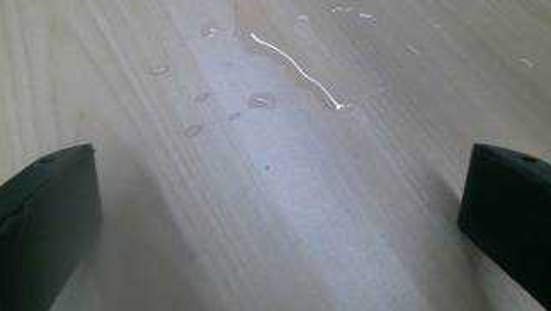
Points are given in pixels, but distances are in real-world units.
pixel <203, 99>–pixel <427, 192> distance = 0.069 metres.
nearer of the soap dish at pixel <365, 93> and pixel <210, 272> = Can't see any soap dish.
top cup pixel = Not in frame.
